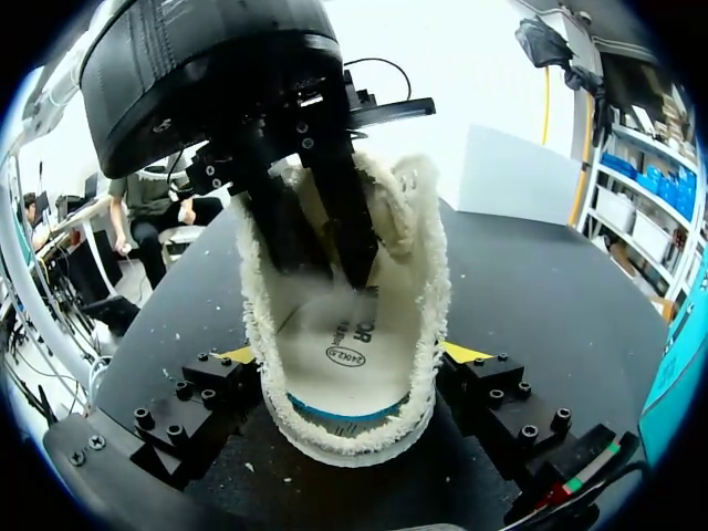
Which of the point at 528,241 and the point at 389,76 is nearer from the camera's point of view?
the point at 528,241

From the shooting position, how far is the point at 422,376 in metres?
0.071

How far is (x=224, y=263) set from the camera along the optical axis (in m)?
0.201

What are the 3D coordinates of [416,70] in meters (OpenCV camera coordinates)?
(0.377, -1.186, 1.045)

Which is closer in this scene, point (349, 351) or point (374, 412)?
point (374, 412)

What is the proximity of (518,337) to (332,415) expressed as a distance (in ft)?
0.450

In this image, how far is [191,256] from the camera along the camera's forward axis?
0.695ft

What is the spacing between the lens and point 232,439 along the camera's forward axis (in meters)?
0.075

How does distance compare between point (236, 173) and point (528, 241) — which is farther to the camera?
point (528, 241)

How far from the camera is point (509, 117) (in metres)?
1.111

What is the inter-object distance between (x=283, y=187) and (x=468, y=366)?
0.363 ft

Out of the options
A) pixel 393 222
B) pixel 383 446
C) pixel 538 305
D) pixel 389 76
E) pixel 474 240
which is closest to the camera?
pixel 383 446

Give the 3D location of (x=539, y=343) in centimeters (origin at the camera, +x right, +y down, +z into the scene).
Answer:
(13.3, 5.9, 12.3)

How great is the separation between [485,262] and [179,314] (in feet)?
0.918

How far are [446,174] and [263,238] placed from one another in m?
0.360

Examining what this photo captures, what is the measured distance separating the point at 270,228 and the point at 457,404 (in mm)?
114

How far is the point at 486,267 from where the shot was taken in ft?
0.674

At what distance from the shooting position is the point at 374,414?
0.229 feet

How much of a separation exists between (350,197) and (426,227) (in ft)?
0.118

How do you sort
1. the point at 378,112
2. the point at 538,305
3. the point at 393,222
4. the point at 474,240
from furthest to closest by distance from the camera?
the point at 474,240
the point at 538,305
the point at 393,222
the point at 378,112

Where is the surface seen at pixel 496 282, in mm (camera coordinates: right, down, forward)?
(128, 19, 185)

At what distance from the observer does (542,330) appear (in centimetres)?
13.2

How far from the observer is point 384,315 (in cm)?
11.2
